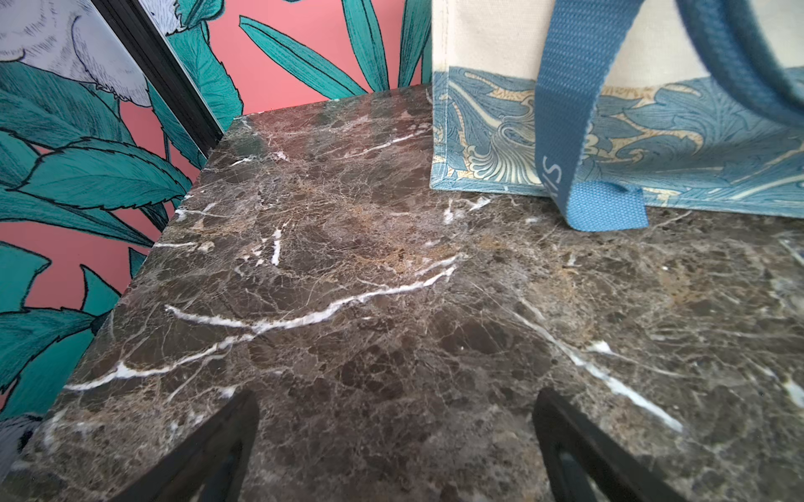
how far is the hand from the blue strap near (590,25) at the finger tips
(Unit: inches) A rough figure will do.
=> Something like 7 inches.
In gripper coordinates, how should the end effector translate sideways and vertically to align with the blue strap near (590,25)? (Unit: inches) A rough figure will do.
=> Move the gripper 4 inches to the right and 5 inches up.
